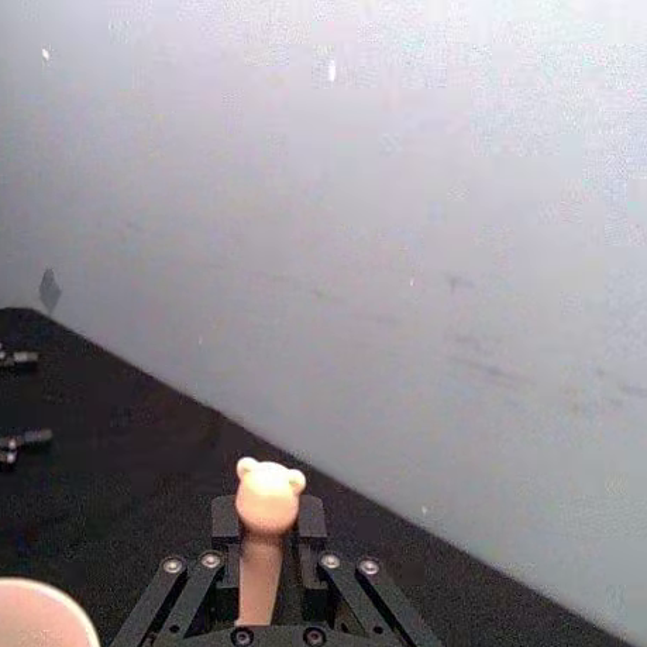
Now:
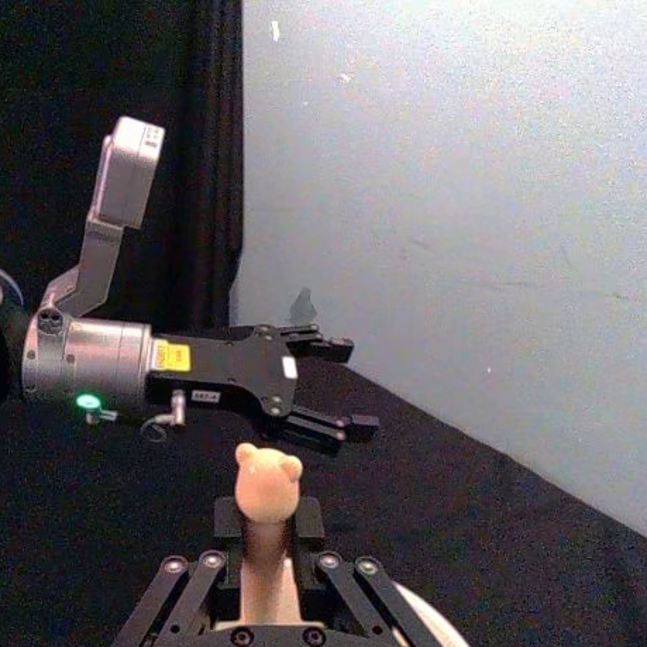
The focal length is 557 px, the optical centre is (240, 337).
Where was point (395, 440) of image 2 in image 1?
[124, 416]
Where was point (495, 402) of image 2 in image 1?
[207, 368]
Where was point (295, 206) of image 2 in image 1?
[24, 185]
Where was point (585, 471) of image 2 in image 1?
[273, 420]
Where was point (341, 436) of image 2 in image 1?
[12, 458]
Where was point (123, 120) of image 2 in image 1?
out of view
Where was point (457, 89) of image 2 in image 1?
[138, 81]
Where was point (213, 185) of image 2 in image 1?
out of view
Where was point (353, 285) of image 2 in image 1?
[86, 265]
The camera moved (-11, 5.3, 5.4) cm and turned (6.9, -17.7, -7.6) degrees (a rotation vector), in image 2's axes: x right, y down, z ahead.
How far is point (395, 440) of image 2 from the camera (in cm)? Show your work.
Match in image 1: (124, 416)
Lens distortion: small
Without the rotation = (124, 416) rotated by (-6.9, 17.7, 7.6) degrees = (283, 479)
Shift in x = 283 - 395 = -112 px
Pixels from centre = 283 - 240 = 43 px
Depth = (focal length × move right - pixels from centre × move ahead) / shift = (557 × (-11) - 43 × 5.4) / (-112) = (-6127 - 232.2) / (-112) = -6359.2 / (-112) = 56.8 cm
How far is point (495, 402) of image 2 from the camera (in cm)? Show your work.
Match in image 1: (207, 368)
Lens distortion: small
Without the rotation = (207, 368) rotated by (-6.9, 17.7, 7.6) degrees = (374, 445)
Shift in x = 374 - 495 = -121 px
Pixels from centre = 374 - 240 = 134 px
Depth = (focal length × move right - pixels from centre × move ahead) / shift = (557 × (-11) - 134 × 5.4) / (-121) = (-6127 - 723.6) / (-121) = -6850.6 / (-121) = 56.6 cm
